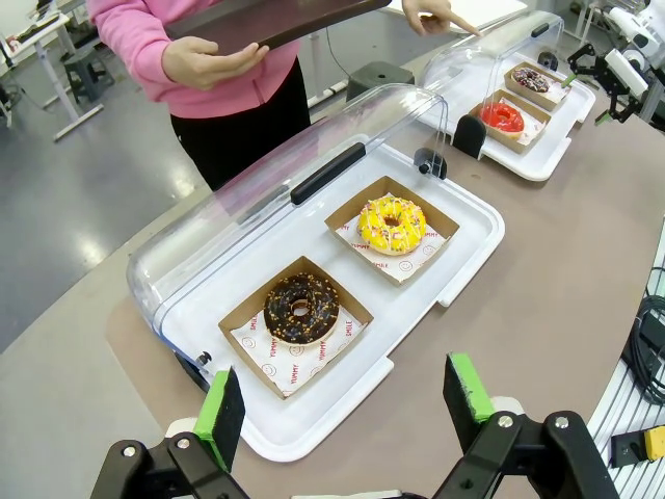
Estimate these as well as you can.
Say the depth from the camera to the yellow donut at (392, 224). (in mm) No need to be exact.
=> 522
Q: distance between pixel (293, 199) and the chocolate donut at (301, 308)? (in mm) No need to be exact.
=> 172
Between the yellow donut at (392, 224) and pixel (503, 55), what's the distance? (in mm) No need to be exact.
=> 339
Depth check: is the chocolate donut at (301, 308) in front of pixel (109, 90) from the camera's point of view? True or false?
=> true
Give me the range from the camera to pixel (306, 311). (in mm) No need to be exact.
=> 457
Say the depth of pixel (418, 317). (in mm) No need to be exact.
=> 453
